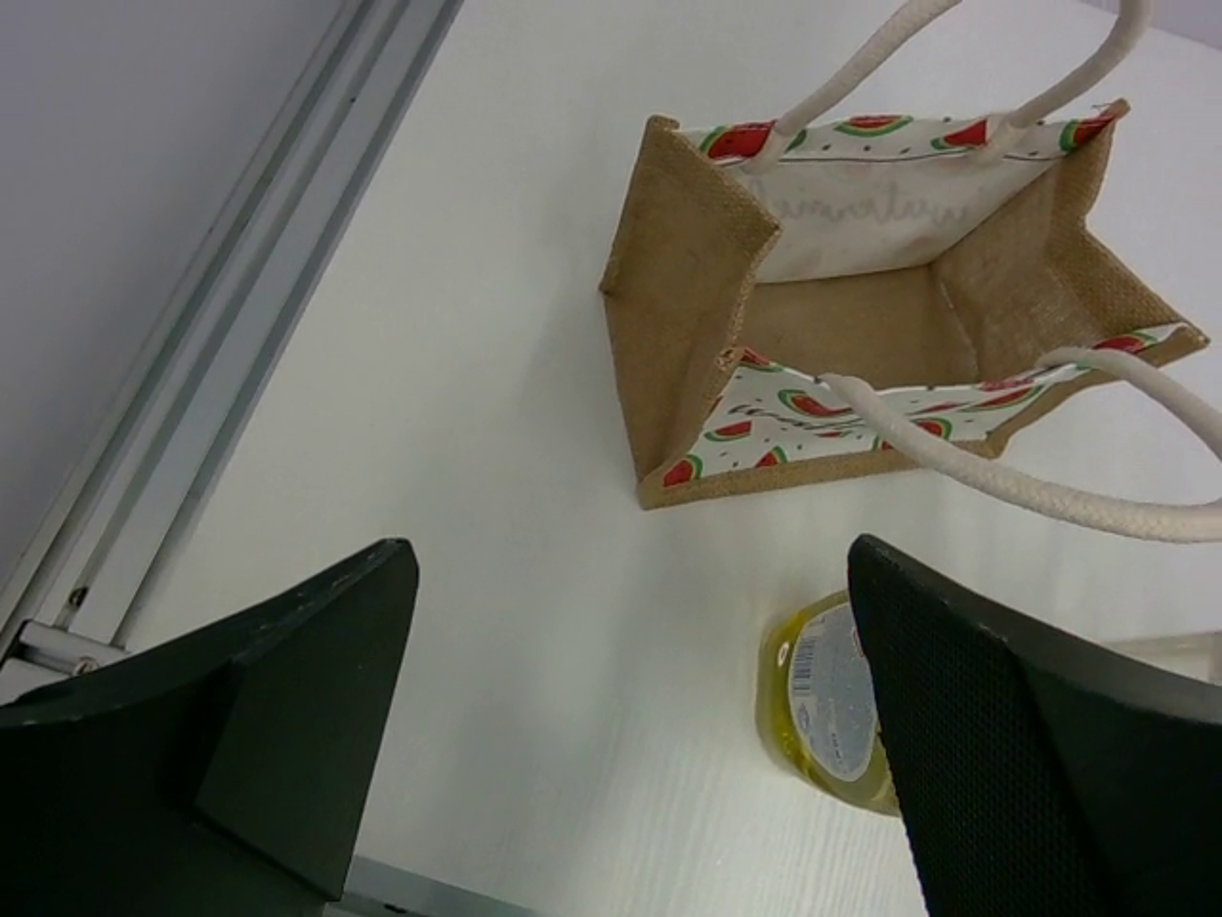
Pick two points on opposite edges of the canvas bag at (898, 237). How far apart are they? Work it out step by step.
Actual size ≈ 24.2 cm
Edges: (602, 290), (1091, 204)
Size in the image = √((1091 − 602)² + (290 − 204)²) = 497 px
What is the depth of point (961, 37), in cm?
54.9
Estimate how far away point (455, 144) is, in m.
0.465
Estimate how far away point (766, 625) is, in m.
0.397
